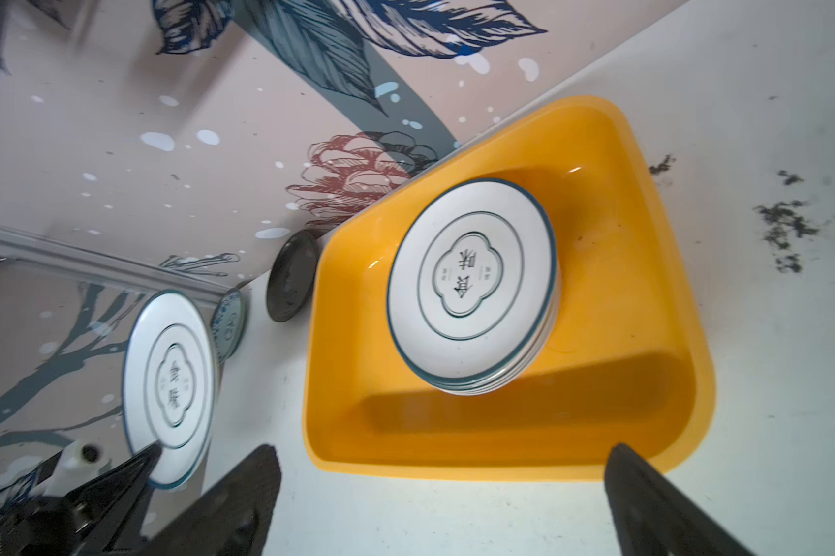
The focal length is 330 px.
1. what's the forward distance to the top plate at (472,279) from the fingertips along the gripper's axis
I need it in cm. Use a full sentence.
Along the gripper's pointing direction, the top plate at (472,279) lies ahead of the fingertips by 21.2 cm.
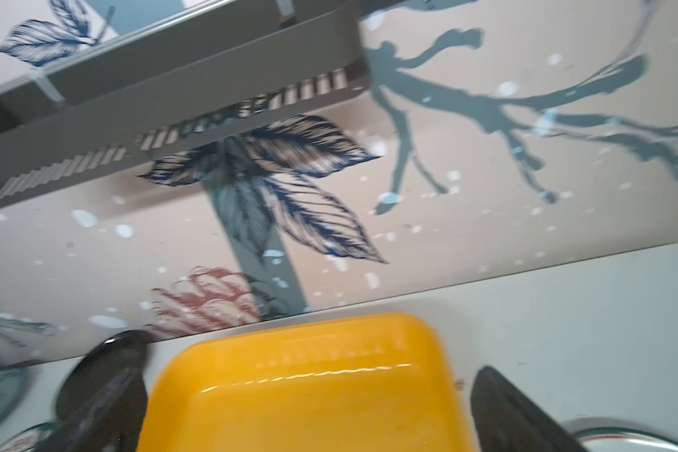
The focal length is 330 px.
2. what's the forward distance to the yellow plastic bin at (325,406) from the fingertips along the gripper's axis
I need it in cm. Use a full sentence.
Along the gripper's pointing direction, the yellow plastic bin lies ahead of the fingertips by 18.2 cm.
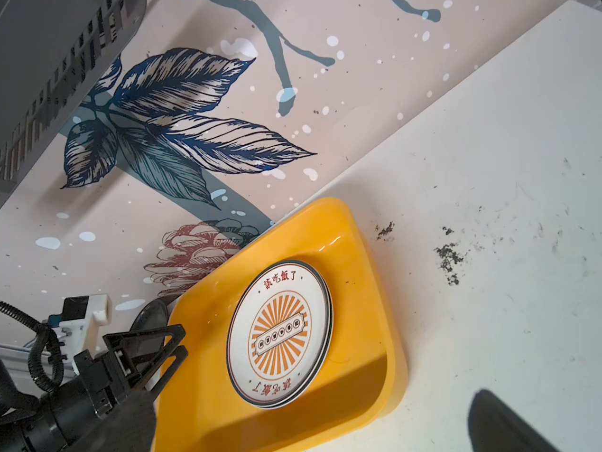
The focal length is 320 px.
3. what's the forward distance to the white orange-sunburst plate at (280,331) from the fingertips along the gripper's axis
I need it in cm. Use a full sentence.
Along the gripper's pointing direction, the white orange-sunburst plate at (280,331) lies ahead of the fingertips by 26.5 cm.
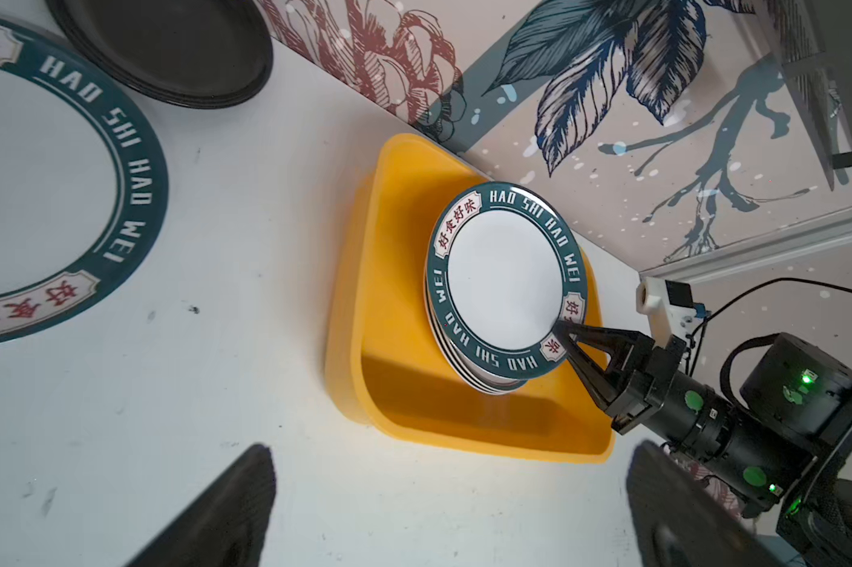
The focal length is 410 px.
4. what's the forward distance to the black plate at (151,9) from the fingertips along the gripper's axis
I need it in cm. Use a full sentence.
Along the gripper's pointing direction, the black plate lies ahead of the fingertips by 29.8 cm.
